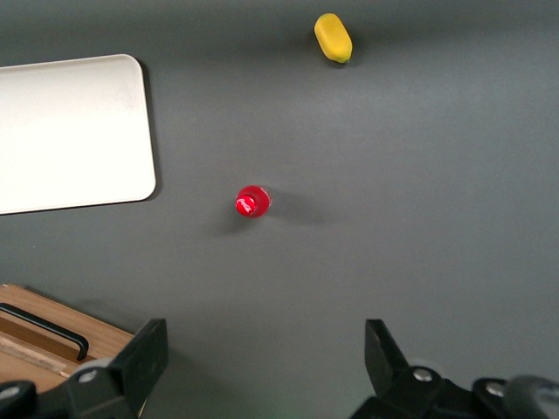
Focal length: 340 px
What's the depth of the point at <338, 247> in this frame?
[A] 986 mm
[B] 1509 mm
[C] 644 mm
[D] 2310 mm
[C]
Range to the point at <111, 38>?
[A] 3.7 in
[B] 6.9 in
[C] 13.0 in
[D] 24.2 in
[D]
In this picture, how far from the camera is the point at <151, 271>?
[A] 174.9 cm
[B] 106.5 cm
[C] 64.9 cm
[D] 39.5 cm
[C]
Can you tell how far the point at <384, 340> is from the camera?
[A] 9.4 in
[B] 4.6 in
[B]
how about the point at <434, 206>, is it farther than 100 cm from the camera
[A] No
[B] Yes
[A]
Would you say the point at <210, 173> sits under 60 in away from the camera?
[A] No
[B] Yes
[B]
